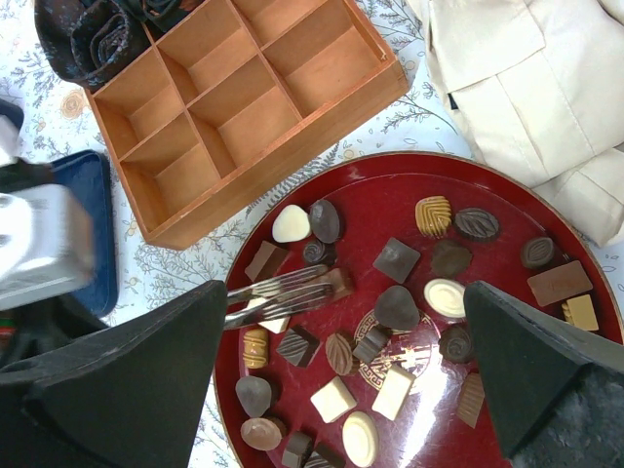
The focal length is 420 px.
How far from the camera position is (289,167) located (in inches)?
14.76

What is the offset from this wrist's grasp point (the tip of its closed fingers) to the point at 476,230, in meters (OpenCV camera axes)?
(0.109, -0.023, 0.151)

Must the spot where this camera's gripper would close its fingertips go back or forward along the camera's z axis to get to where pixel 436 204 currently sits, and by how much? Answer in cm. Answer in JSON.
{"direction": "forward", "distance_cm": 16.1}

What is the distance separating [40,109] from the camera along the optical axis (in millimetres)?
539

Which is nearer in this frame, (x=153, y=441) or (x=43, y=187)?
(x=153, y=441)

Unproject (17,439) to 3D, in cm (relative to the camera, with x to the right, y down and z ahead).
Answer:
(-4.0, 2.8, 6.0)

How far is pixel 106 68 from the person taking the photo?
0.415 meters

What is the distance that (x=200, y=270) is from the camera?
407 mm

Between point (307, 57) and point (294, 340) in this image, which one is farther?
point (307, 57)

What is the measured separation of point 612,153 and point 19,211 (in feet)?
1.104

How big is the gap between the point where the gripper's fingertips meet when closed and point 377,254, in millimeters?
191

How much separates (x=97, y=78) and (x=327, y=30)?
0.739 ft

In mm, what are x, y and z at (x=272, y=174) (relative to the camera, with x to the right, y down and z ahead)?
(-33, -52, 372)

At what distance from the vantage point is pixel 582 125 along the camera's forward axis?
0.893 feet

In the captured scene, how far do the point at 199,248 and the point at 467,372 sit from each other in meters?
0.263

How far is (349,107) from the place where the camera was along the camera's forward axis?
0.340 m

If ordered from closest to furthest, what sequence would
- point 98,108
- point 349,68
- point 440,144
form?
point 440,144 → point 349,68 → point 98,108

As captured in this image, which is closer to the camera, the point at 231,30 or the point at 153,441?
the point at 153,441

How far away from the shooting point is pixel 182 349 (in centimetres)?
11.4

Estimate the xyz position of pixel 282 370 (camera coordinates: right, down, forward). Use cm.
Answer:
(-2.4, 11.4, 35.2)

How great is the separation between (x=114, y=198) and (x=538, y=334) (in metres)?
0.463

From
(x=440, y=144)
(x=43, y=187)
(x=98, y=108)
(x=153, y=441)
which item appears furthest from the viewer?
(x=98, y=108)

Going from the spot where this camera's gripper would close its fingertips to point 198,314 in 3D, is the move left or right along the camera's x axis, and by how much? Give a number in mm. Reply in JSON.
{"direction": "left", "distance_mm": 44}

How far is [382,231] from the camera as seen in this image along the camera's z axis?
0.337 metres

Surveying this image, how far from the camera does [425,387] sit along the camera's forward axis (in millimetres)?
303

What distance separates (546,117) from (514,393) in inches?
9.60

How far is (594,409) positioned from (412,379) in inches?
9.71
